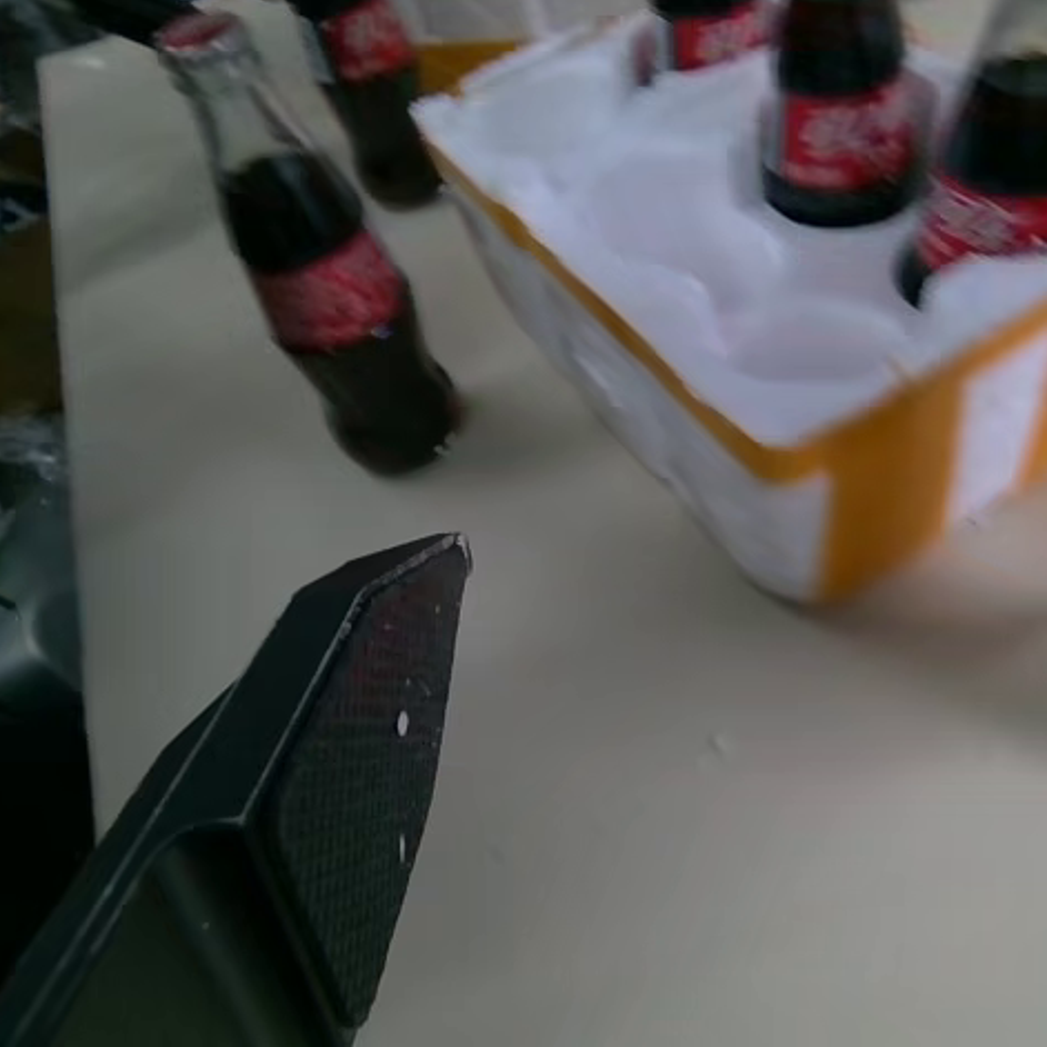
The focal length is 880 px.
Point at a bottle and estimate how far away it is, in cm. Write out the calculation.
Pixel: (336, 301)
Edge pixels: (248, 272), (361, 206)
Apparent span = sqrt((361 - 248)^2 + (272 - 206)^2) = 131 px
True span ≈ 4.5 cm
Distance = focal length * true span / apparent span = 880 * 4.5 / 131 = 30.2 cm
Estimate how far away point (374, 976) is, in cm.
7.0
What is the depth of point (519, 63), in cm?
38.0
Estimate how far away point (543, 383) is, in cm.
39.1
